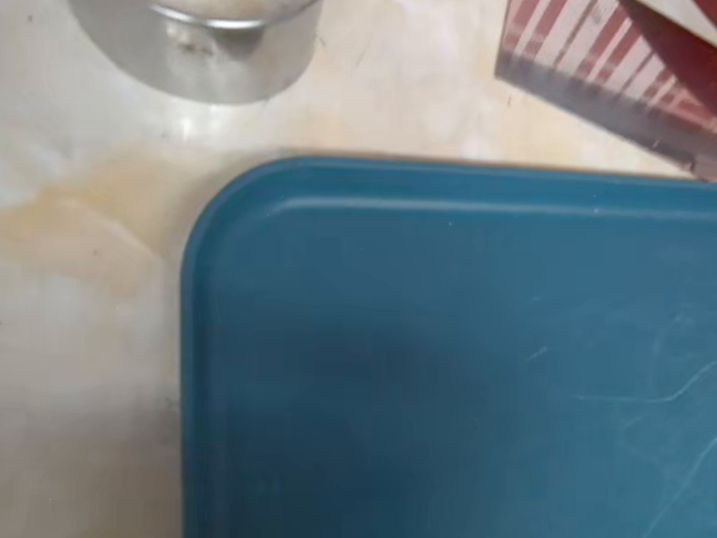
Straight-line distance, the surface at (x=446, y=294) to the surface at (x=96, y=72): 11.2 centimetres.
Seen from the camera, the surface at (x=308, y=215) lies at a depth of 18.7 centimetres.
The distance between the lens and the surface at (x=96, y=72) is 19.3 centimetres.
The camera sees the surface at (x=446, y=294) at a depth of 18.7 centimetres.
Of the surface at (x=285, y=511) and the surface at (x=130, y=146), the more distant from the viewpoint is the surface at (x=130, y=146).
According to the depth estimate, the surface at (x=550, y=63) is 23.5 centimetres from the camera.
